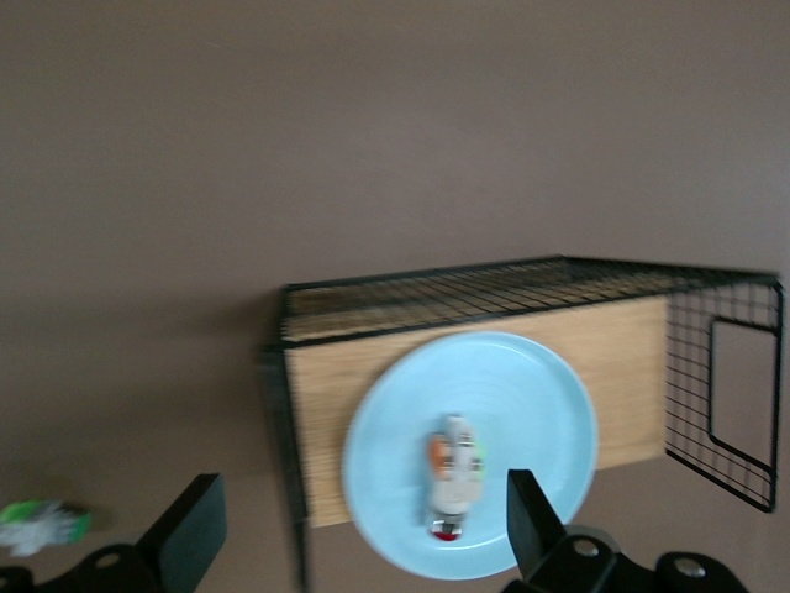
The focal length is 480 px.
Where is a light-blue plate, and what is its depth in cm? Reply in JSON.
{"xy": [525, 402], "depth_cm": 35.4}
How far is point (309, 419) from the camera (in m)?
0.322
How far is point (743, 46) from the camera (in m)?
0.523
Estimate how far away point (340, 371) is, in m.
0.322
